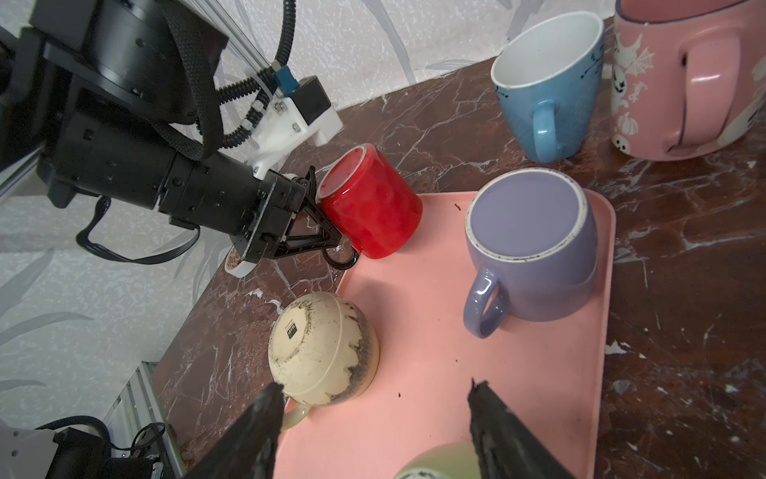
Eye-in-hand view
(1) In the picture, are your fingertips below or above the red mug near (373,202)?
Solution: Below
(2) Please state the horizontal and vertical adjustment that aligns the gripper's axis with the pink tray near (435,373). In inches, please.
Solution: 2.4 inches right; 5.0 inches down
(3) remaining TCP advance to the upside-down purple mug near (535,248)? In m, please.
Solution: 0.085 meters
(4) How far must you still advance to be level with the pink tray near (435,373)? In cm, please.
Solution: 10.8 centimeters
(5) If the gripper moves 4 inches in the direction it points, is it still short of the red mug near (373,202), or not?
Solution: Yes
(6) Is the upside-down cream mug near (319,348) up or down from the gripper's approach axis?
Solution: Down
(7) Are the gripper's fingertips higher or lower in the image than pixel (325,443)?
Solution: Higher
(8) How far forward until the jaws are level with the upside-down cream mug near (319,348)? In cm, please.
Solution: 10.7 centimeters
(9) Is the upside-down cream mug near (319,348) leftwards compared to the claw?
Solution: Yes
